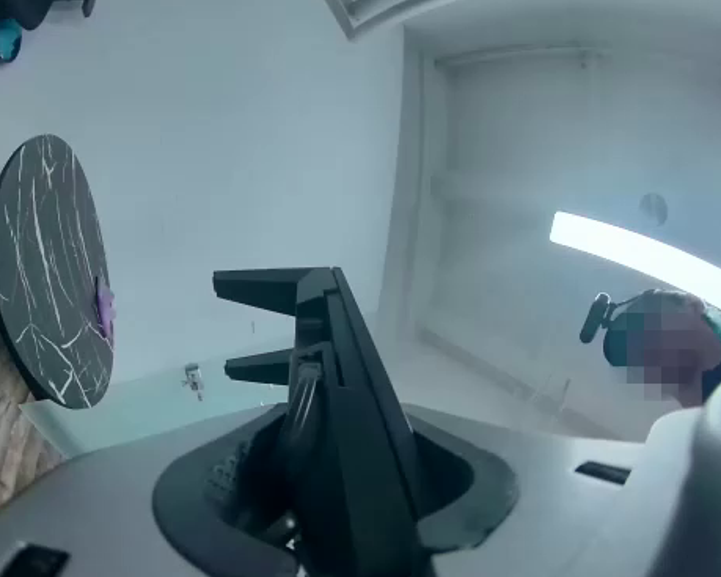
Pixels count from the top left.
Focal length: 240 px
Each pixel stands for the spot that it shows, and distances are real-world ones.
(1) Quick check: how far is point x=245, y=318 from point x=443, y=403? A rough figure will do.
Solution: around 2.1 meters
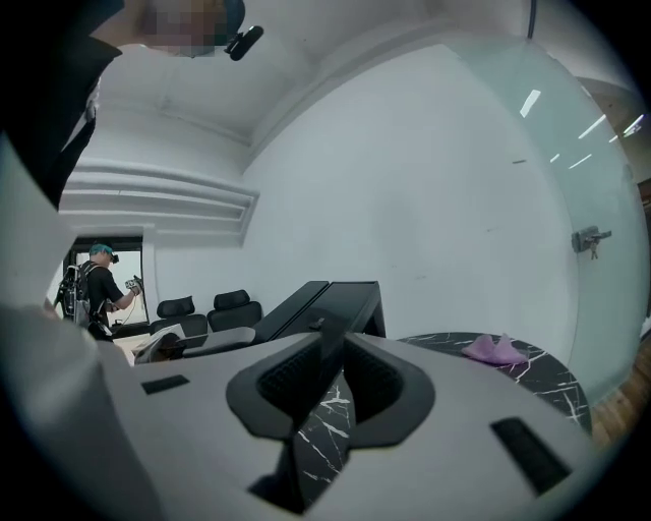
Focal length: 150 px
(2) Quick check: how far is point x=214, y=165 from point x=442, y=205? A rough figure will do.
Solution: around 2.2 meters
